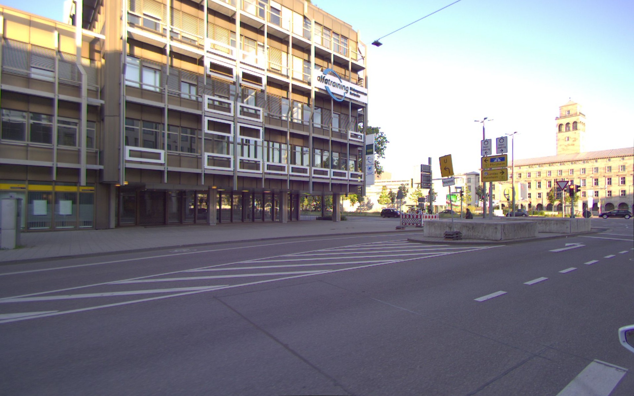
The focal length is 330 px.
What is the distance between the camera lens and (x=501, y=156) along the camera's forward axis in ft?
60.9

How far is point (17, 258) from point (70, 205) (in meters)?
14.5

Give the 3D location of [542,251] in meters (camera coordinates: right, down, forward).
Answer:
(7.18, 1.58, 10.48)

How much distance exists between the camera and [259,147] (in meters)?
31.4

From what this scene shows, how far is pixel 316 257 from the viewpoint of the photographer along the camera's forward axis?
9105 millimetres

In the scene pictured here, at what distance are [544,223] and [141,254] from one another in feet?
69.3

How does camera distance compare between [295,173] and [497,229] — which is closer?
[497,229]

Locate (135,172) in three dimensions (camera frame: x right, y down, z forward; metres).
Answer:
(-12.03, -1.73, 21.24)

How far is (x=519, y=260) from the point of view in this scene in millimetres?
8773

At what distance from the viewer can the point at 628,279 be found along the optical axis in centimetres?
674

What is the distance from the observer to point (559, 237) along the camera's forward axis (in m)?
15.2

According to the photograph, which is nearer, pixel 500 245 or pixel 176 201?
pixel 500 245

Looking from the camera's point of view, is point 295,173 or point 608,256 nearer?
point 608,256

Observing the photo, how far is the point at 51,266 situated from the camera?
803cm

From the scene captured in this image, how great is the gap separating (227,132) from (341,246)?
16035mm

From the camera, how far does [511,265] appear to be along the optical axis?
8039 millimetres

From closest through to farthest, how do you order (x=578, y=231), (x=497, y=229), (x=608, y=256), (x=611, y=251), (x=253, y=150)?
(x=608, y=256) < (x=611, y=251) < (x=497, y=229) < (x=578, y=231) < (x=253, y=150)

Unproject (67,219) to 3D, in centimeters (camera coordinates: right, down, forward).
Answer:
(-1691, 126, 2179)

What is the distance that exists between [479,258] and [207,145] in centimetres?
2435

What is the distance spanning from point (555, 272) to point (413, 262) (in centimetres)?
308

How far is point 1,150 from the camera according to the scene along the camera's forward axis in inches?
743

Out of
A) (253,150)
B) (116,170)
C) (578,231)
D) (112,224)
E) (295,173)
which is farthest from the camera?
(253,150)

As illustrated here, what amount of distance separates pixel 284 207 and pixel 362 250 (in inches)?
897
